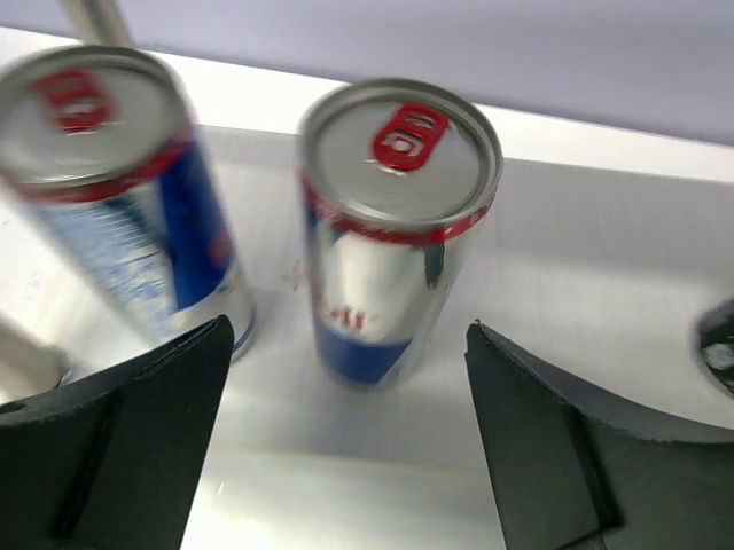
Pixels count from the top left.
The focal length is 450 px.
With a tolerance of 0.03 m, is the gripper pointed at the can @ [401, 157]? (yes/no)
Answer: No
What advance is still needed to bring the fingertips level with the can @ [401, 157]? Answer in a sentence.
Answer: Counting only the direction the gripper points, the can @ [401, 157] is ahead of the jaw tips by 1.4 cm.
